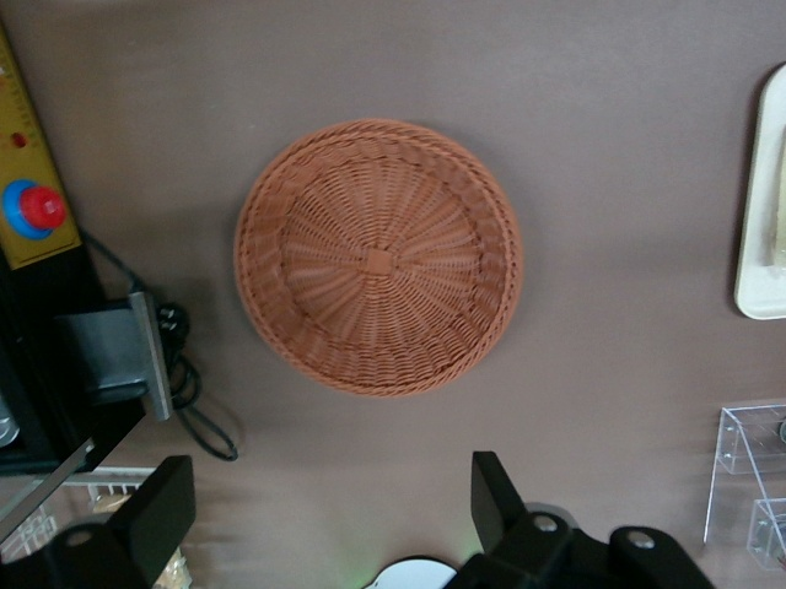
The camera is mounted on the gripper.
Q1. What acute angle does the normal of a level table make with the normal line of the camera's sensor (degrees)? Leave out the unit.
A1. 21

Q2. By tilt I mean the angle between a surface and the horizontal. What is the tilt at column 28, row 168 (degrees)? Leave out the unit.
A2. 89

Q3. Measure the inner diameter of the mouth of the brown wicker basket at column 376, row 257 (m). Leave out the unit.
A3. 0.27

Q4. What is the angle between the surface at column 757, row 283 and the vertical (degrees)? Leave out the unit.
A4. 83

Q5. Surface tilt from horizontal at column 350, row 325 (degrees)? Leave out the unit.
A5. 2

